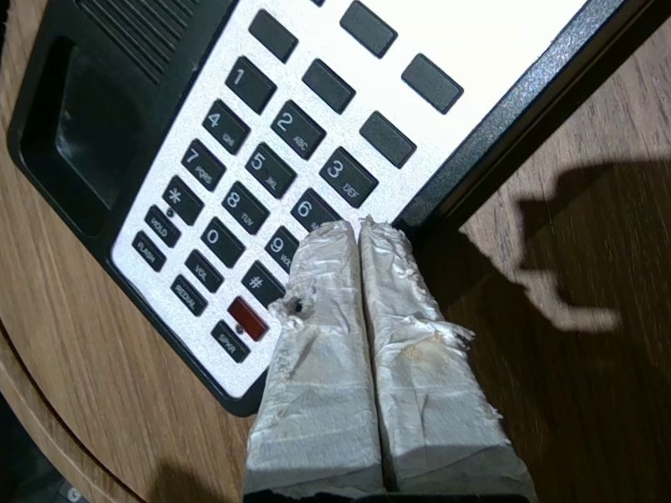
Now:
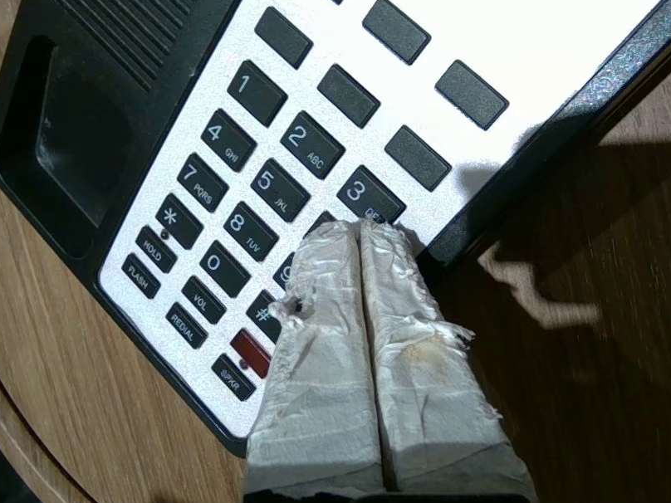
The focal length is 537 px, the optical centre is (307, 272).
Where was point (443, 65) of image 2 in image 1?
[408, 58]
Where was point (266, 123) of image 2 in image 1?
[258, 111]
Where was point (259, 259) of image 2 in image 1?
[253, 232]
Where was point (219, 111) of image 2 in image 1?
[218, 101]
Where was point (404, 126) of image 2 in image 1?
[375, 111]
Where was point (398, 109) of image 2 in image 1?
[370, 97]
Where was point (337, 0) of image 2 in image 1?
[318, 3]
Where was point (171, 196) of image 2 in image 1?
[176, 177]
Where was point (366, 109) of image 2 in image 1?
[343, 97]
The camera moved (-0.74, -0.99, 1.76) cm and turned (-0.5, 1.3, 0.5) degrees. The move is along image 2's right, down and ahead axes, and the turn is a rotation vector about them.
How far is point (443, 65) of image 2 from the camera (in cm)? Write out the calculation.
Same point in image 1: (408, 58)
Lens distortion: small
With the camera's turn undone = (408, 58) rotated by (0.5, -1.3, -0.5) degrees = (394, 53)
Disparity in x = 394 - 443 = -49 px
Pixels from centre = 394 - 307 = 87 px
Depth = (focal length * move right - pixels from centre * move ahead) / disparity = (537 * (-0.74) - 87 * 1.76) / (-49) = (-397.38 - 153.12) / (-49) = -550.5 / (-49) = 11.2 cm
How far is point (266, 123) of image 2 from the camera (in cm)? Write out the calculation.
Same point in image 1: (258, 111)
Lens distortion: small
With the camera's turn undone = (258, 111) rotated by (0.5, -1.3, -0.5) degrees = (244, 106)
Disparity in x = 244 - 266 = -22 px
Pixels from centre = 244 - 307 = -63 px
Depth = (focal length * move right - pixels from centre * move ahead) / disparity = (537 * (-0.74) - (-63) * 1.76) / (-22) = (-397.38 - (-110.88)) / (-22) = -286.5 / (-22) = 13.0 cm
